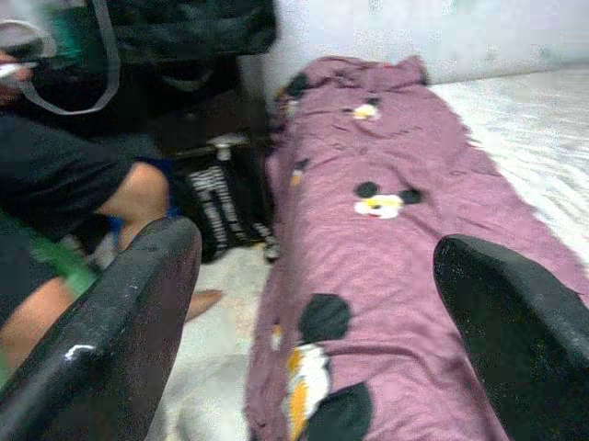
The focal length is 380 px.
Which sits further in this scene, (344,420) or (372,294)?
(372,294)

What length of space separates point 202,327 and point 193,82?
0.680 m

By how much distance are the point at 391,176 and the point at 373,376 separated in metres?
0.484

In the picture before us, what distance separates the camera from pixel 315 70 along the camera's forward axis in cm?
127.7

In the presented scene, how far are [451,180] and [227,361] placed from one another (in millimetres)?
708

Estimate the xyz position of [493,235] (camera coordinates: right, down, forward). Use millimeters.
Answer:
(321, 26, 612)

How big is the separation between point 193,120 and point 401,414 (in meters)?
0.918

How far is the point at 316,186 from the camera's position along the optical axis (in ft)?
2.731

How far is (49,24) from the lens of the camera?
1056 millimetres

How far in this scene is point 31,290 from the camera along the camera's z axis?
0.543 metres

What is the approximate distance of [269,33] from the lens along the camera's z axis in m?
0.968

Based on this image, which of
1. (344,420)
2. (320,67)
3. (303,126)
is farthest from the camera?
(320,67)

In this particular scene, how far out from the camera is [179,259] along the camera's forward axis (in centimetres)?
8.5

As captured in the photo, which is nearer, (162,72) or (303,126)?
(162,72)

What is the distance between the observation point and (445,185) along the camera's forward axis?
2.448 feet

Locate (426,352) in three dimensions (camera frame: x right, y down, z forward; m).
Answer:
(0.155, 0.160, 0.449)

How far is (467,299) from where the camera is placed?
8.6cm

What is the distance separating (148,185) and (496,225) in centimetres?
71.5

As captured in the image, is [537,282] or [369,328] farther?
[369,328]

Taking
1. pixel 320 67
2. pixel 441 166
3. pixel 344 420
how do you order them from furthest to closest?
1. pixel 320 67
2. pixel 441 166
3. pixel 344 420

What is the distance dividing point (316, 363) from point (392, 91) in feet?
3.224

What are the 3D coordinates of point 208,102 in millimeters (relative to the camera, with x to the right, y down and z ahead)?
(-246, -324, 1029)

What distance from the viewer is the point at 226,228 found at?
4.098ft
